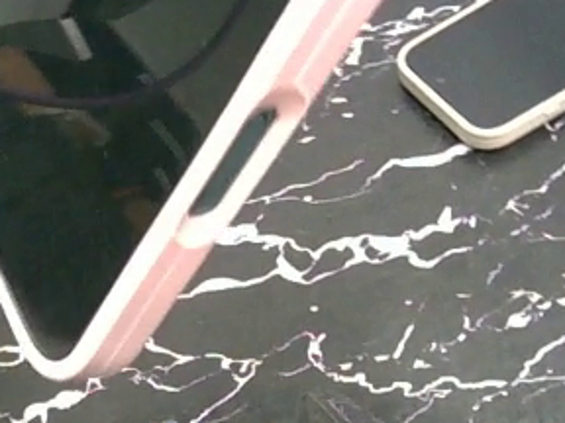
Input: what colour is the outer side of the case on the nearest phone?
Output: it's pink.
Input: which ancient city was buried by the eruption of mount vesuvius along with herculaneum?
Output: it was pompeii, buried in 79 ad.
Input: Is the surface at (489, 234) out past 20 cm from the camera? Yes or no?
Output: yes
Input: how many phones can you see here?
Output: there are two phones in view.
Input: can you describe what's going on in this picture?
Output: a phone in a pink case is close to the camera on the left, with its dark screen reflecting the surroundings. another phone in a cream case lies at the top right. they're over a dark marble-look surface with white veins.
